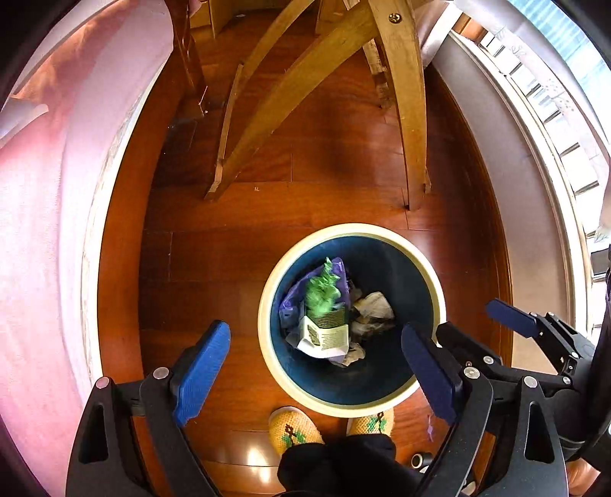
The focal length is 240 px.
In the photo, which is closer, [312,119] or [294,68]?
[294,68]

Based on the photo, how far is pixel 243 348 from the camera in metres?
0.464

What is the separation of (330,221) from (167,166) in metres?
0.455

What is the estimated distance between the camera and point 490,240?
59.2 cm

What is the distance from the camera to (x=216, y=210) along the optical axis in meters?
0.495

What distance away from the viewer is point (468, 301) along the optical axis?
55.6 centimetres

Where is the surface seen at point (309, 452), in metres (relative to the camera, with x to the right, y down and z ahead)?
(-0.012, 0.390, 0.365)

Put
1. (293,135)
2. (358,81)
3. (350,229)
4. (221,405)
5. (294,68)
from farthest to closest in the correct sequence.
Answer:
(358,81) > (293,135) > (221,405) > (350,229) > (294,68)

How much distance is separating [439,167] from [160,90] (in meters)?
0.761

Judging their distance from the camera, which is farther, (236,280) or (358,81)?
(358,81)

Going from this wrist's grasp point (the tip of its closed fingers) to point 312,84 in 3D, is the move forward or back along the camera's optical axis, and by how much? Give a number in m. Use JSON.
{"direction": "forward", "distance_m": 0.074}

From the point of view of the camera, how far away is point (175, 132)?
0.513 metres

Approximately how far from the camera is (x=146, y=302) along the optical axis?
1.433 ft

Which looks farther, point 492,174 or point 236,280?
point 492,174

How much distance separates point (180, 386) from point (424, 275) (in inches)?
12.06

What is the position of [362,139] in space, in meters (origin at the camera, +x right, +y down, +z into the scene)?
(0.132, -0.339, 0.581)

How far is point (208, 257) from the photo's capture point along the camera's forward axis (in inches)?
18.77

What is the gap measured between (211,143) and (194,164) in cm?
7.4

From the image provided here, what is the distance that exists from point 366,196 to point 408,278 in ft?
0.958

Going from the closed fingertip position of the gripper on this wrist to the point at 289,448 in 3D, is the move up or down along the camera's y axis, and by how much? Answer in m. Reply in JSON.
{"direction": "down", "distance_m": 0.359}

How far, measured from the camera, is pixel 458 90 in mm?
613

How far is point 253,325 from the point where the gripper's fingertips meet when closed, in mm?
379

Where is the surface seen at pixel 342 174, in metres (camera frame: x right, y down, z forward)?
(0.068, -0.216, 0.552)

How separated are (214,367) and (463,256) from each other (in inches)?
26.76

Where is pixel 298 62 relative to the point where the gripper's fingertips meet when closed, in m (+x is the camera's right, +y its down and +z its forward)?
(-0.017, -0.235, 0.043)

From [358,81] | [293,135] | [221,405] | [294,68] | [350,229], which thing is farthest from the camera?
[358,81]

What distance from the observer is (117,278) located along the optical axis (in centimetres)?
26.4
